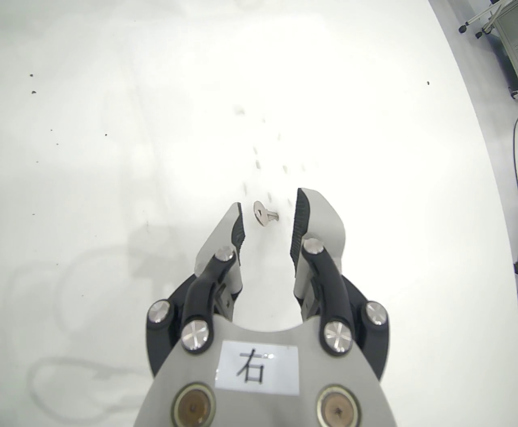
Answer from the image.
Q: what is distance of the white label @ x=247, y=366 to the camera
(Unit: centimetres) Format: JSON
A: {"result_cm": 4.8}
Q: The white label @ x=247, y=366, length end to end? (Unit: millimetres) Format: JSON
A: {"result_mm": 21}
